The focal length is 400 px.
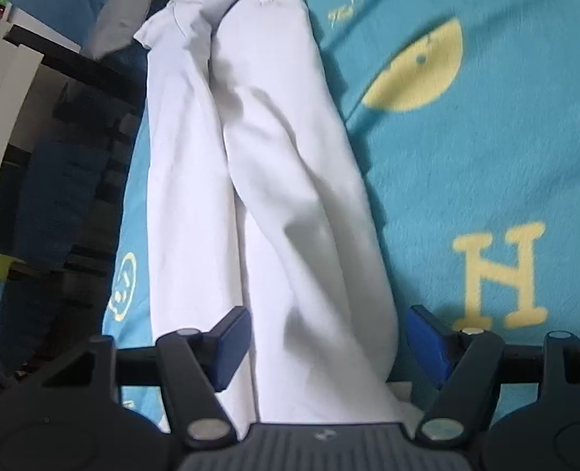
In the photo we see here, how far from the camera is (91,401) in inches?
2.45

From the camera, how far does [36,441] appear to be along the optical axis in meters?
0.05

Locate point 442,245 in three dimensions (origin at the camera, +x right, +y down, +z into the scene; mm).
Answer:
(66, 5, 166)

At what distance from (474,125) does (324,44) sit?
0.441 ft

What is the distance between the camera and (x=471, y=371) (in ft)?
0.24

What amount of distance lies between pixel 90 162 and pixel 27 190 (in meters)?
0.25

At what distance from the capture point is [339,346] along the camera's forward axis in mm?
137

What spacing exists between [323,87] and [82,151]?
4.128ft

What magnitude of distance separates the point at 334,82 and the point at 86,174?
123.3 centimetres

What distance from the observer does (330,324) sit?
0.14 meters

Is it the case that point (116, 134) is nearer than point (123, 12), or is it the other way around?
point (123, 12)

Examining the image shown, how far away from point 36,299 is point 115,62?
116.9 cm

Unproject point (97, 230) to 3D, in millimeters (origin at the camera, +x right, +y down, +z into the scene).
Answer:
(-846, -16, 1615)

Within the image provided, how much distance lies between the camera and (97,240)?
158.6 centimetres

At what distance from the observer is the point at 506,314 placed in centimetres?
13.9

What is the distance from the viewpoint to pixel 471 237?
0.16 m

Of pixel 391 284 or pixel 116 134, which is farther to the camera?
pixel 116 134

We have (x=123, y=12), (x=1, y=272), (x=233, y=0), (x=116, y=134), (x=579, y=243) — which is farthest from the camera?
(x=116, y=134)

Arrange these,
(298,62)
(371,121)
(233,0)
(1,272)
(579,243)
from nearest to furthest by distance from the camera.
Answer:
1. (579,243)
2. (371,121)
3. (298,62)
4. (233,0)
5. (1,272)

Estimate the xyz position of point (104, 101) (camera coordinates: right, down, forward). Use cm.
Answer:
(-56.2, -39.0, 105.7)

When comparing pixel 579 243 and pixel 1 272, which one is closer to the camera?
pixel 579 243

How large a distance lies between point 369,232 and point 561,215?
84 millimetres

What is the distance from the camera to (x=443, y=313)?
0.16 meters
